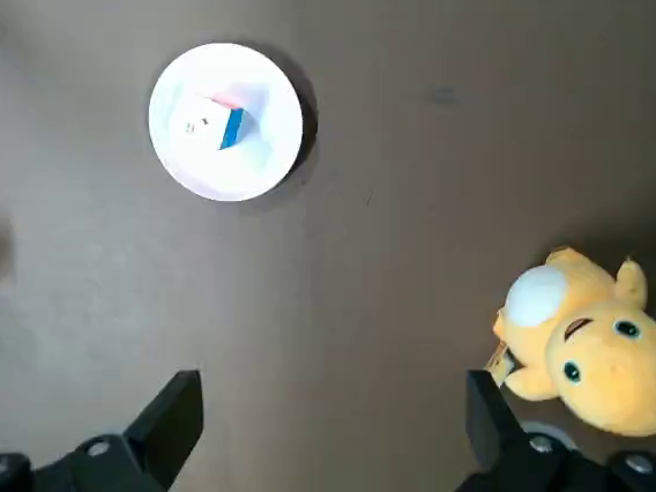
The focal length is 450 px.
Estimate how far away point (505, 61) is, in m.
0.53
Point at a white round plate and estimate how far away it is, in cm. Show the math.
Location: (224, 162)
Edges: (225, 44), (225, 200)
Apparent size = 200 - 44 = 156 px
True size ≈ 18.5 cm
Distance from the camera = focal length * true size / apparent size = 450 * 18.5 / 156 = 53.4 cm
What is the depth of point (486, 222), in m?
0.57
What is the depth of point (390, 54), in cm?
53.0
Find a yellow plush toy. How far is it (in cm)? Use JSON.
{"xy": [583, 338], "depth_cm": 38.8}
